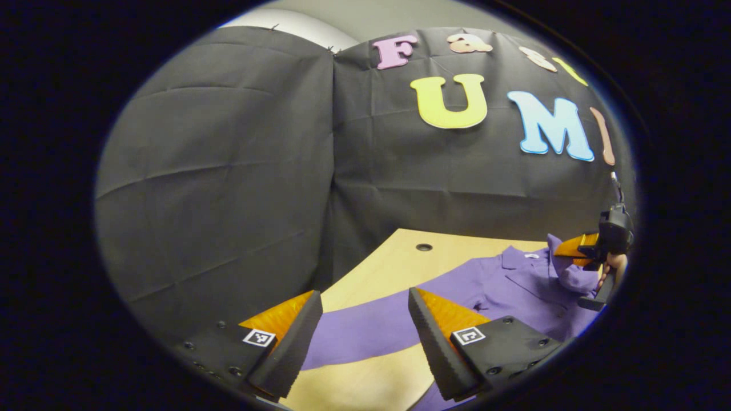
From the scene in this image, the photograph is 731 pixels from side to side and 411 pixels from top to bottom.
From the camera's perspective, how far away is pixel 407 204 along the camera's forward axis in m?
0.82

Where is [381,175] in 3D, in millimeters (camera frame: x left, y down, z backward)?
(-77, -191, -868)

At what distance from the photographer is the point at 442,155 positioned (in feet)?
2.22

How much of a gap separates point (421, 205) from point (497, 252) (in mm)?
402

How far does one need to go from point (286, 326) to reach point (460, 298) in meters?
0.38

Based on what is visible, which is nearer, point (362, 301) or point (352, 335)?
point (352, 335)

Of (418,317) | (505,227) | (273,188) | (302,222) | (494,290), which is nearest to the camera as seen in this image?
(418,317)

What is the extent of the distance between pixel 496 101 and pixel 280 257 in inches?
50.44

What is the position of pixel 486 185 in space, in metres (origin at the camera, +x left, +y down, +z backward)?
(-0.477, -0.109, -0.596)

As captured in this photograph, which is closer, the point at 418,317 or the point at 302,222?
the point at 418,317

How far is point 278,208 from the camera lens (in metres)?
0.80

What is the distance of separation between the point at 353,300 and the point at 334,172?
851mm

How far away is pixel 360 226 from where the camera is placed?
3.296 feet

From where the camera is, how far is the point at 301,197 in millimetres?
918

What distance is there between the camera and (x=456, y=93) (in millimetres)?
576

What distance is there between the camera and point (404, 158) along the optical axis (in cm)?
78.2

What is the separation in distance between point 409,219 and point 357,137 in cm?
55.5

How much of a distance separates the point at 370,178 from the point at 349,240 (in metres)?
0.43

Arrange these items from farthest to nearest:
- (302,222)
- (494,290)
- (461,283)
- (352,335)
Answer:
(302,222) → (461,283) → (494,290) → (352,335)

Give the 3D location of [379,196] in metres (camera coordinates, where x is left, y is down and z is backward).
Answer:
(-0.070, -0.079, -0.895)

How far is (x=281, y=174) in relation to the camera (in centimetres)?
79.9

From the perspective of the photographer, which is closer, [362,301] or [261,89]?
[362,301]

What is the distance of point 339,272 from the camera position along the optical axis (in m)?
1.20
